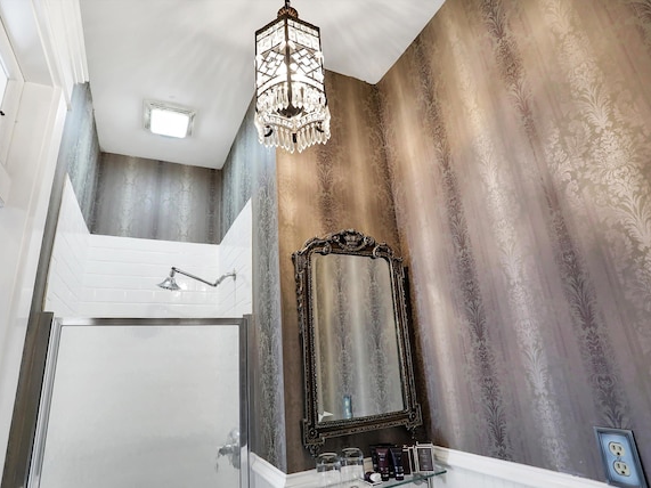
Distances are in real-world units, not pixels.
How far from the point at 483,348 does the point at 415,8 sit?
159cm

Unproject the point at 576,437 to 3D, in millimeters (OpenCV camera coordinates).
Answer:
(731, 565, 1073)

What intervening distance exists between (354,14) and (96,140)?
6.59ft

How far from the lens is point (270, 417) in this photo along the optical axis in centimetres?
157

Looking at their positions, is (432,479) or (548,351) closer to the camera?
(548,351)

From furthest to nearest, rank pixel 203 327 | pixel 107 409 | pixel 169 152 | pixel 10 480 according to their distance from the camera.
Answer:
pixel 169 152 > pixel 203 327 > pixel 107 409 > pixel 10 480

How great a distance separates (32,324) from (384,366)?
4.59ft

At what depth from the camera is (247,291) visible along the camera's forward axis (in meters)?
2.04

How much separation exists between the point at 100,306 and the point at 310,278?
1.72 meters

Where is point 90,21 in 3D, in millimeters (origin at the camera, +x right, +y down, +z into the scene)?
(-1106, -1049, 1658)

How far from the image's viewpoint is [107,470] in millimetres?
1396

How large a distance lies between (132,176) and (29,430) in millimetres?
2123

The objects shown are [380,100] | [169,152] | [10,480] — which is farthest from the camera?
[169,152]

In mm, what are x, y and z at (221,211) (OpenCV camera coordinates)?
(-885, -276, 3033)

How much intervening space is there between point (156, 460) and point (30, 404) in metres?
0.53

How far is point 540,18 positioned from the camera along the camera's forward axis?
128cm

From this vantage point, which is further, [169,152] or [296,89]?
[169,152]

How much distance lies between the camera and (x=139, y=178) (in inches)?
115

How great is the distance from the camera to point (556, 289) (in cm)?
116

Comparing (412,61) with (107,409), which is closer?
(107,409)

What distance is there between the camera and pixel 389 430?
160 cm

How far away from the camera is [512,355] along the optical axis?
1.28 meters

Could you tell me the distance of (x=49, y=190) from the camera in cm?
130
